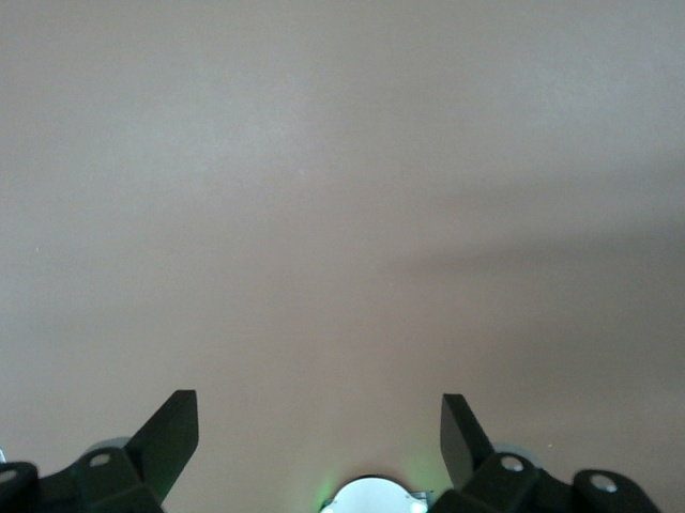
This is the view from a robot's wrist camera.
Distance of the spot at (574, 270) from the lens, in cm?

60.8cm

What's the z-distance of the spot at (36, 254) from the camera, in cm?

63.7cm

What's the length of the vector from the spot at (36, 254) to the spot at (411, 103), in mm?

608mm

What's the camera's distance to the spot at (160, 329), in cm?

65.9cm

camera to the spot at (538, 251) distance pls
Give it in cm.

60.4cm

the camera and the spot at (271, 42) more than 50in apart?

No

